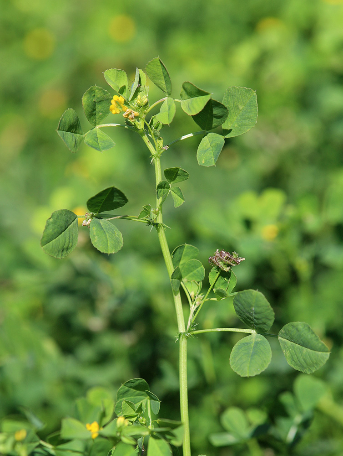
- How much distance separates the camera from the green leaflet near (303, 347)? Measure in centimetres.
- It's about 15.3 centimeters away.
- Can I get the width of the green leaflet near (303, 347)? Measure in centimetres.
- Maybe 1.3 centimeters.
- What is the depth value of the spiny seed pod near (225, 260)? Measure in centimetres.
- The depth is 16.0 centimeters.
